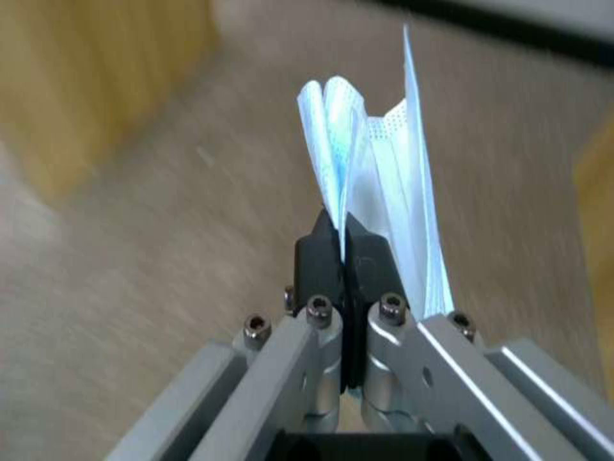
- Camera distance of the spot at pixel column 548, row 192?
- 48.1 centimetres
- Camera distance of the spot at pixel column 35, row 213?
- 42.3 centimetres
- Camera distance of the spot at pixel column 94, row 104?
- 42.3 centimetres
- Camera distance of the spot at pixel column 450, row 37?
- 70.3 centimetres
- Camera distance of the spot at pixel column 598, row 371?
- 34.1 centimetres
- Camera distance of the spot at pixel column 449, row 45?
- 69.2 centimetres
